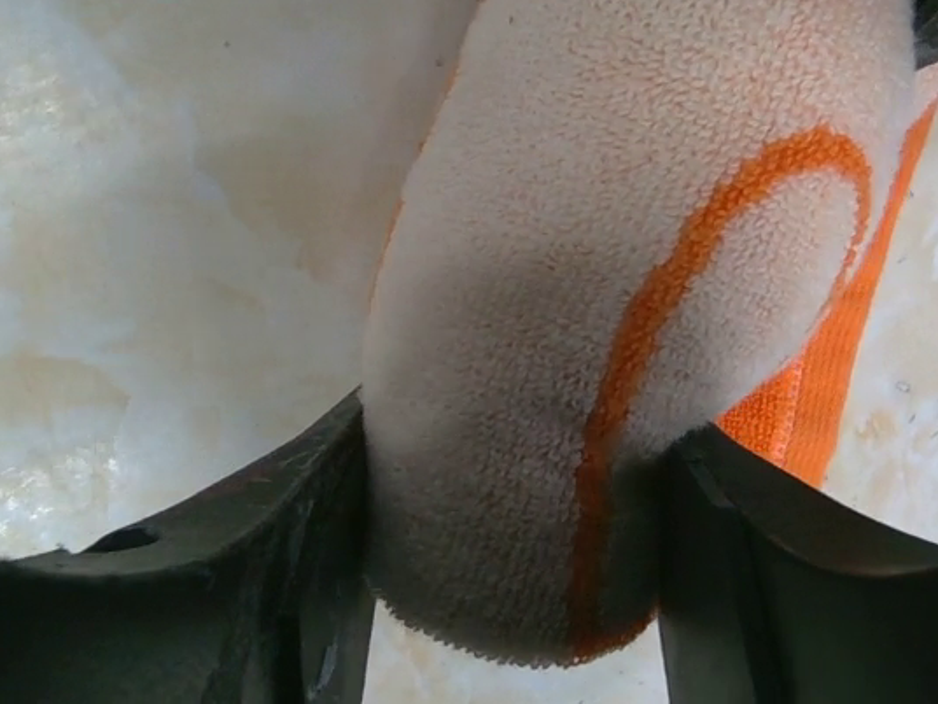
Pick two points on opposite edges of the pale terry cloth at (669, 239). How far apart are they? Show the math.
Real span ≈ 6.1 cm
Edge pixels: (429, 138), (826, 305)
Span in pixels = √((826 − 429)² + (305 − 138)²) = 431 px
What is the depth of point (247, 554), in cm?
6.7
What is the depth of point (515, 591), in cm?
10.3
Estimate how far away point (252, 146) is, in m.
0.135
